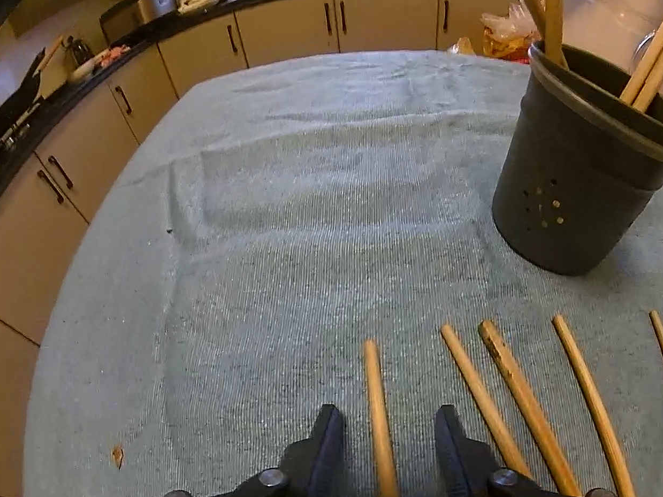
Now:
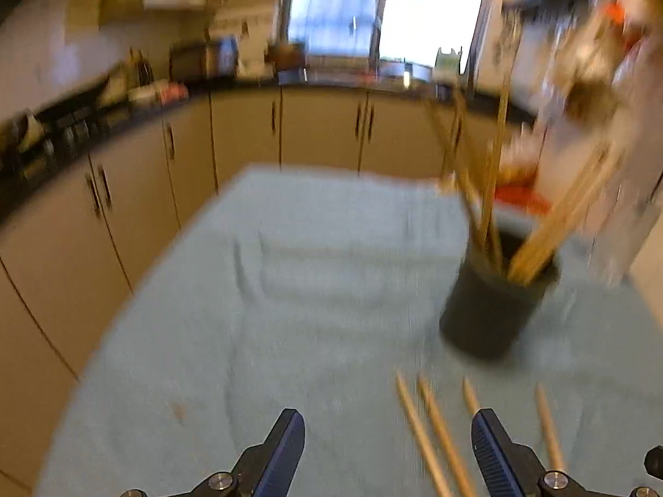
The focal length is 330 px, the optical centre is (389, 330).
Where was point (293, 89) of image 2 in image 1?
[245, 2]
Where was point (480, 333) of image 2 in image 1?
[568, 230]
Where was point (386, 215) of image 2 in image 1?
[378, 83]
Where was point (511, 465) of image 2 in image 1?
on the gripper
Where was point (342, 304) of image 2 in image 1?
[329, 213]
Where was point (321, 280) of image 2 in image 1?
[291, 184]
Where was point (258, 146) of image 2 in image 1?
[223, 69]
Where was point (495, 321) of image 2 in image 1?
[594, 211]
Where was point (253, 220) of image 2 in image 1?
[195, 134]
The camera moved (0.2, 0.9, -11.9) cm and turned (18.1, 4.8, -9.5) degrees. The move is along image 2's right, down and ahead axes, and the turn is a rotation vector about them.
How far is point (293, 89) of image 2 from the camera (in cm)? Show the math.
Match in image 1: (245, 2)
Lens distortion: too large to triangulate
Estimated depth ≈ 105.2 cm
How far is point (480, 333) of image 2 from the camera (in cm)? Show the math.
Match in image 1: (568, 230)
Lens distortion: too large to triangulate
Estimated depth ≈ 27.1 cm
